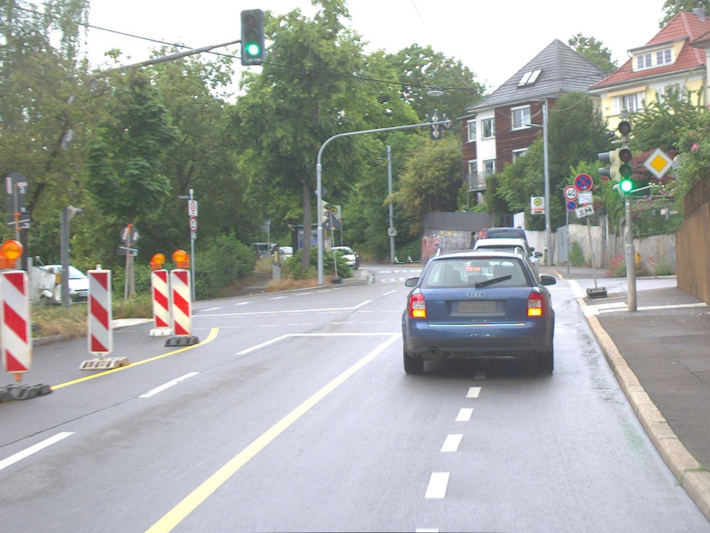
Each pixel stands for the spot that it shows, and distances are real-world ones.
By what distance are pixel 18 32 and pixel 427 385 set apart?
22127 mm

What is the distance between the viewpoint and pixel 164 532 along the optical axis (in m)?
8.14

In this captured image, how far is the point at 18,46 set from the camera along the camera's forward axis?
34.6 metres

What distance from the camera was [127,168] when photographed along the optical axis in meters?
35.3

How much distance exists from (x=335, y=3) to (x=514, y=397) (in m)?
47.7

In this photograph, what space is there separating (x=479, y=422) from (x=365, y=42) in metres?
56.1

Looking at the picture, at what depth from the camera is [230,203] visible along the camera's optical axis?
6461 cm

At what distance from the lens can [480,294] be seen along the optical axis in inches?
643

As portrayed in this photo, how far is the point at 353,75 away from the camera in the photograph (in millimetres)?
59358

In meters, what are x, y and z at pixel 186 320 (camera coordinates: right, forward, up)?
(-3.04, 27.47, -0.97)

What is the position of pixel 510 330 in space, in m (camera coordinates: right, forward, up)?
(1.66, 16.21, -0.68)

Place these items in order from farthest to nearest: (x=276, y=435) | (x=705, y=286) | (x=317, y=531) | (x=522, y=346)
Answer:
(x=705, y=286) > (x=522, y=346) > (x=276, y=435) > (x=317, y=531)

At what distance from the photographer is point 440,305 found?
16.3 meters

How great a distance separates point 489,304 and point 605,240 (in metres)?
54.9

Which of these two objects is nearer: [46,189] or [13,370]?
[13,370]

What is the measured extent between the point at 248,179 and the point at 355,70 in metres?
6.29

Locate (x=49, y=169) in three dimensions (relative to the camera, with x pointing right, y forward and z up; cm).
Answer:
(-553, 2751, 174)

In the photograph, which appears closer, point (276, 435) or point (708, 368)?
point (276, 435)

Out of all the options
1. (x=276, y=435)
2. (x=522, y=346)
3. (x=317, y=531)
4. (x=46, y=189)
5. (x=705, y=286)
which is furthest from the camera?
(x=705, y=286)

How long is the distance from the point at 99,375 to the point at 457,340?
16.5 feet

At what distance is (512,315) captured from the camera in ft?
53.1

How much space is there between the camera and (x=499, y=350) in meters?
16.2

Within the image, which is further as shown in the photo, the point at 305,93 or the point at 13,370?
the point at 305,93
